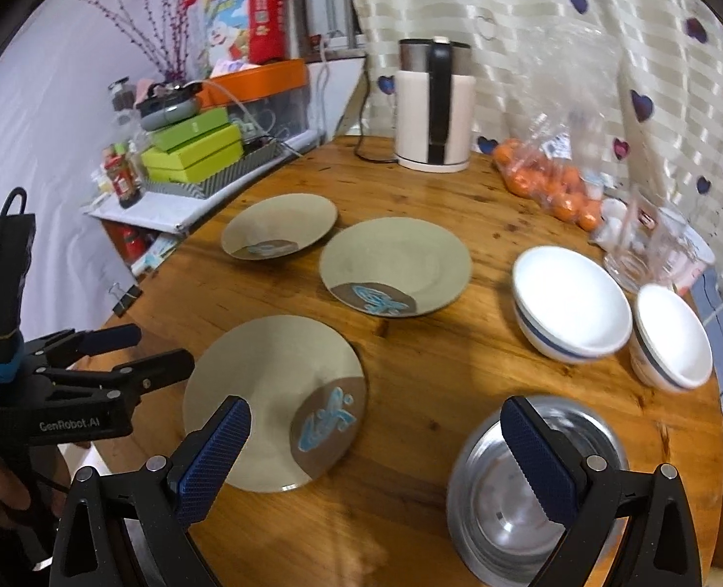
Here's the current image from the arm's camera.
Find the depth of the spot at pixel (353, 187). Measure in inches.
That's 17.7 inches.
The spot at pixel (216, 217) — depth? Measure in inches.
Approximately 17.1 inches.
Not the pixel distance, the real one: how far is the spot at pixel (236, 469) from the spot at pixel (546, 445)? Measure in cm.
approx 19.4 centimetres
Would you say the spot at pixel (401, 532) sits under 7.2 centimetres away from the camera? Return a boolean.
false
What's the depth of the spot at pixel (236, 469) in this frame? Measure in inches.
Approximately 6.8 inches.
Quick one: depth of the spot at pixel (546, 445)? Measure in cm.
Maybe 6.7 centimetres.
